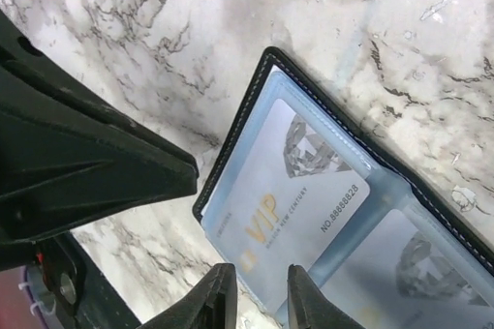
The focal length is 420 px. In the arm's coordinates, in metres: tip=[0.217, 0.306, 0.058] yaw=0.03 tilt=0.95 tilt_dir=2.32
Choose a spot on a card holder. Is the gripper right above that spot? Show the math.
Card holder: at (311, 200)
Spot straight below the gripper: (320, 251)
Gap right in the picture: about -0.004 m
Gap up in the picture: about 0.020 m
Picture right, in the arm's axes = (cos(yaw), sin(yaw)) = (cos(0.03), sin(0.03)) = (1.000, 0.030)
Picture up, in the arm's axes = (-sin(yaw), cos(yaw)) = (-0.030, 1.000)
Move = gap right * picture right + gap up * picture up = -0.004 * (1.000, 0.030) + 0.020 * (-0.030, 1.000) = (-0.005, 0.020) m
Goal = tip + move = (0.217, 0.306) + (-0.005, 0.020) = (0.212, 0.326) m
Distance to move = sqrt((-0.005)^2 + 0.020^2) = 0.021 m
Lined up (within 0.02 m)? 0.021 >= 0.02, so no
